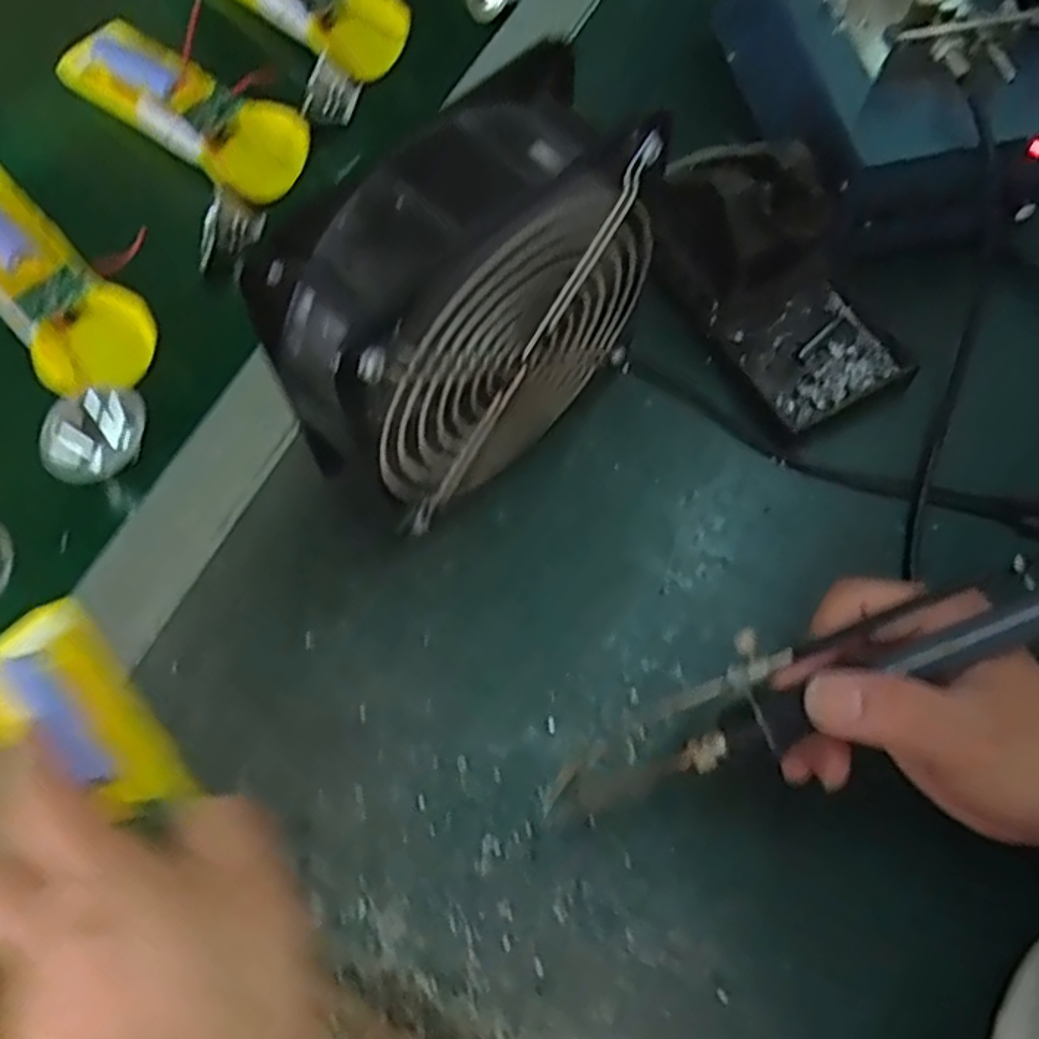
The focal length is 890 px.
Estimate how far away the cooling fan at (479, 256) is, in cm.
33.2
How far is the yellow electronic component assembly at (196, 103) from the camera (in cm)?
45.3
